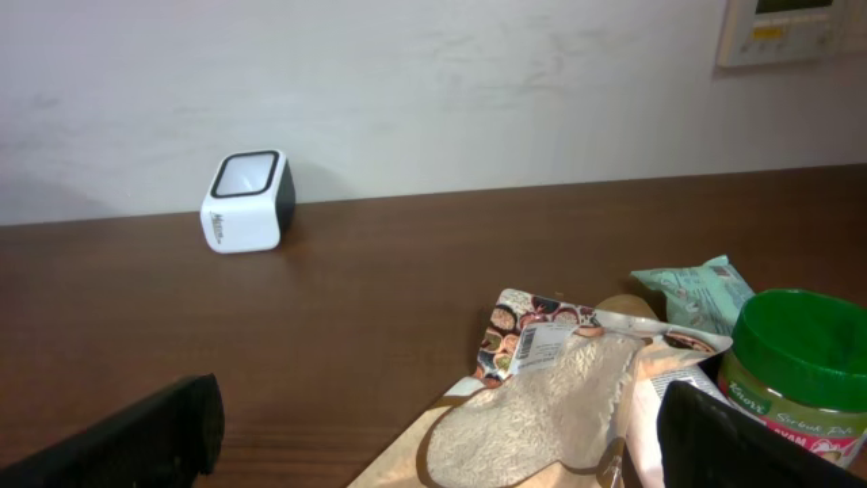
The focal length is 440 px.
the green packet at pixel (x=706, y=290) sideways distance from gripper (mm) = 208 right
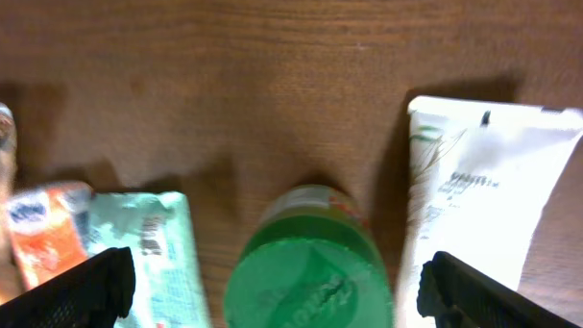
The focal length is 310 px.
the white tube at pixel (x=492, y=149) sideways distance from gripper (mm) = 108 right
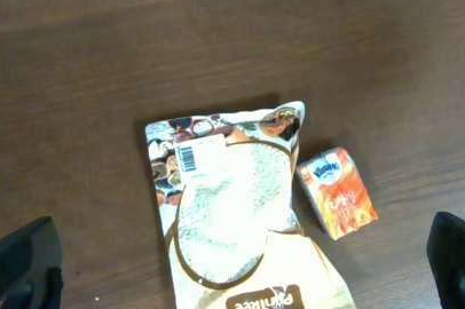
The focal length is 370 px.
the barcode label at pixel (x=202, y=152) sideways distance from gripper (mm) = 44 left
